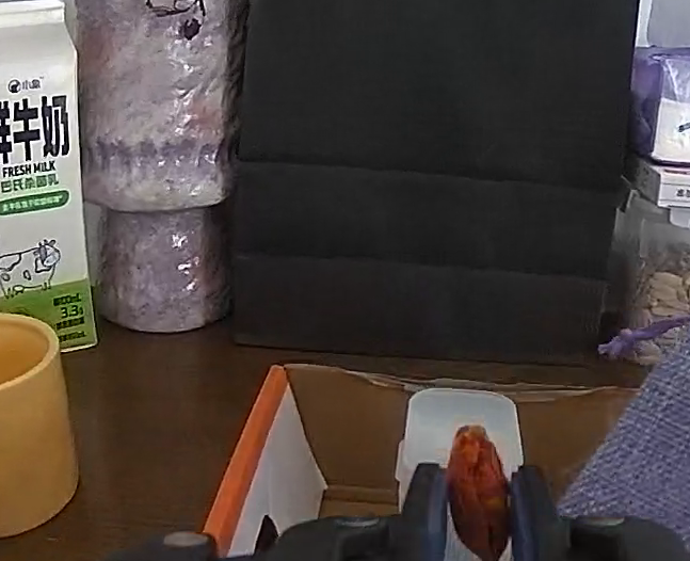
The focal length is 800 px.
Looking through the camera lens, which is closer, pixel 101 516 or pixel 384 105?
pixel 101 516

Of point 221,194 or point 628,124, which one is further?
point 221,194

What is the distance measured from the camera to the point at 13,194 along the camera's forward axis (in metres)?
0.48

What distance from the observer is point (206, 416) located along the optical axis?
1.528 ft

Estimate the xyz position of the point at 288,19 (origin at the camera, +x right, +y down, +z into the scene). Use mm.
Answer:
(-40, -169, 501)

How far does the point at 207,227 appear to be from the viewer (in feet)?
1.86

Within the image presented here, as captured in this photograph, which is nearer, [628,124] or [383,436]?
[383,436]

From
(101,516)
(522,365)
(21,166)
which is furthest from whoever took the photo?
(522,365)

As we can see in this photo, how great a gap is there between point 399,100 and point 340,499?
0.26 meters

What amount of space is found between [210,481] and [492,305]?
0.775ft

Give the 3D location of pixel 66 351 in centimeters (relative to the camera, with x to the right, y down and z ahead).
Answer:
(-19.8, 4.9, 53.8)

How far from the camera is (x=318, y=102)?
516mm

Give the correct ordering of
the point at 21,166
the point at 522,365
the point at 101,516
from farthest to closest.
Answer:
the point at 522,365, the point at 21,166, the point at 101,516

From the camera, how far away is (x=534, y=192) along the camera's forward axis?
0.51 meters

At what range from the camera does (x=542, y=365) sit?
1.784ft

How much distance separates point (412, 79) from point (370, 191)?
7.9 cm

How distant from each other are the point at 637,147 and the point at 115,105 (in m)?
0.35

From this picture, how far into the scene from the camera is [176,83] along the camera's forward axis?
1.665ft

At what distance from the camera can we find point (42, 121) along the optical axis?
481 mm

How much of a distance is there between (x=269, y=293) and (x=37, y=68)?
0.22 m

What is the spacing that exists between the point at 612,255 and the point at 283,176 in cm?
24.5

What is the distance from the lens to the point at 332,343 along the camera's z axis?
56.1 centimetres

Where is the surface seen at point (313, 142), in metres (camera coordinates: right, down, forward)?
(-0.022, -0.091, 0.523)
